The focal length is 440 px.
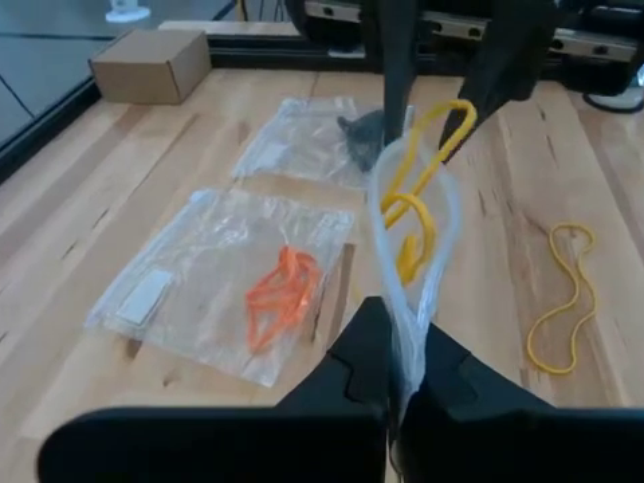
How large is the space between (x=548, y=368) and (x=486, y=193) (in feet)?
0.574

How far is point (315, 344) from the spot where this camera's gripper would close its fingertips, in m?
0.187

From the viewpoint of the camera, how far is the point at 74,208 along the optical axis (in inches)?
16.05

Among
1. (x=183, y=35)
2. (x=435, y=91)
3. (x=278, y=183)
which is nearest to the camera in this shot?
(x=278, y=183)

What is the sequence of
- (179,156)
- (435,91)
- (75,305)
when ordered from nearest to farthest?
(75,305) < (179,156) < (435,91)

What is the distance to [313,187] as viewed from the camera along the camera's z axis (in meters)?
0.405

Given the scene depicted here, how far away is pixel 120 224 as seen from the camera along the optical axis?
0.388m

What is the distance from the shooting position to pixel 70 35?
288.5cm

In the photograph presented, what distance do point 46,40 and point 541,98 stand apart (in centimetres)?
327.6

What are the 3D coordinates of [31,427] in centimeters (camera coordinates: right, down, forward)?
(-17.1, 11.0, 26.2)

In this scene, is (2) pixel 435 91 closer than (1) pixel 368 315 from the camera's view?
No

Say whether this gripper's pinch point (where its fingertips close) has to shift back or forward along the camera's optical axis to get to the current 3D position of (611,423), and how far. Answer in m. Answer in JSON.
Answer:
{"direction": "back", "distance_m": 0.075}

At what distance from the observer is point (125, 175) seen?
441 mm

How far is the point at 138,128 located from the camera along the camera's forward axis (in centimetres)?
50.6

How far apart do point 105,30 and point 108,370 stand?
326.6 cm

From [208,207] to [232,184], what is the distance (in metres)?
0.038

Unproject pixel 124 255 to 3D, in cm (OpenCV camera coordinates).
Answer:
(-16.0, 1.1, 36.0)

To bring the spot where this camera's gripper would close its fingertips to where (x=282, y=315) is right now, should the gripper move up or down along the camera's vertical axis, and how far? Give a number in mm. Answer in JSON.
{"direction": "down", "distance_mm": 32}

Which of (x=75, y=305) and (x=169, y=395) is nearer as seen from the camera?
(x=169, y=395)

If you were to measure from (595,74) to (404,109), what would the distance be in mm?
107

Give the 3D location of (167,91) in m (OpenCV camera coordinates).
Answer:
(-0.185, -0.179, 0.531)

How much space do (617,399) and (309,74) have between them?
498mm

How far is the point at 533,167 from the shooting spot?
0.410 m

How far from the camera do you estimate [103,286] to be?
33.8 centimetres

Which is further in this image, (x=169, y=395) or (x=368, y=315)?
(x=169, y=395)

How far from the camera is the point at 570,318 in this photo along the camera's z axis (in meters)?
0.288

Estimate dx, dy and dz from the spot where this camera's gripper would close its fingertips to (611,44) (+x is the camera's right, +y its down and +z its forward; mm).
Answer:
(119, -112, 87)
